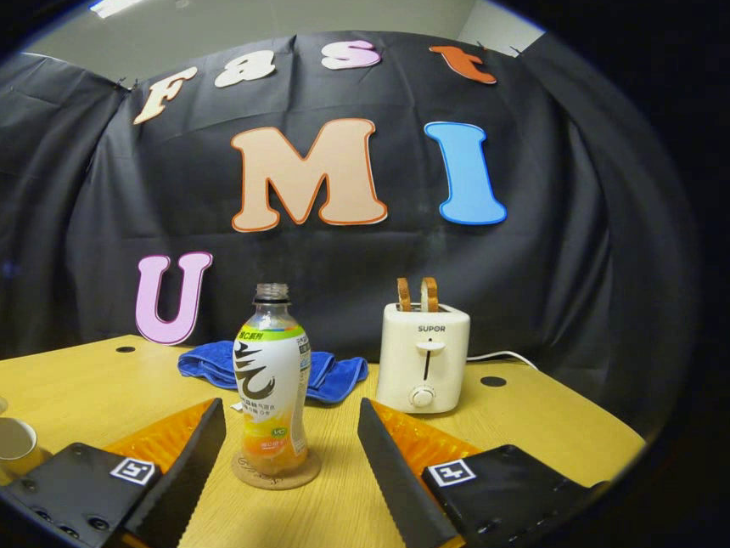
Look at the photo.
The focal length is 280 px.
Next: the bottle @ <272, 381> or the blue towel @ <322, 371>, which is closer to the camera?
The bottle
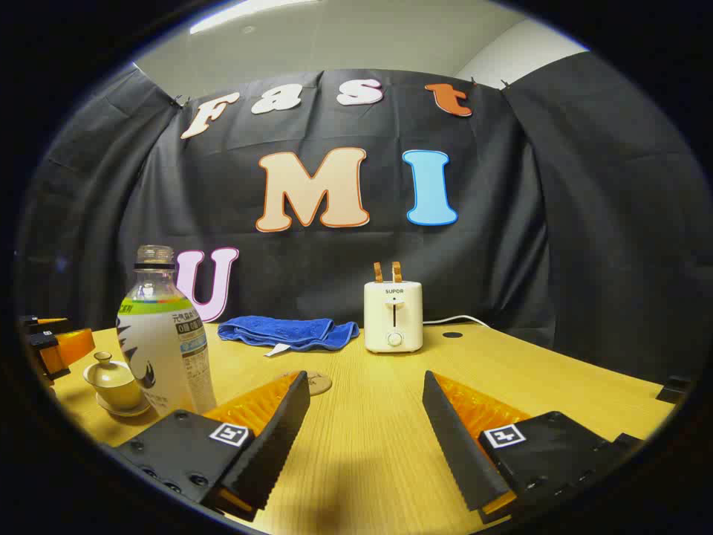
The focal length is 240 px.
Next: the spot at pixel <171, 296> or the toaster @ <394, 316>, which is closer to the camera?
The spot at pixel <171, 296>
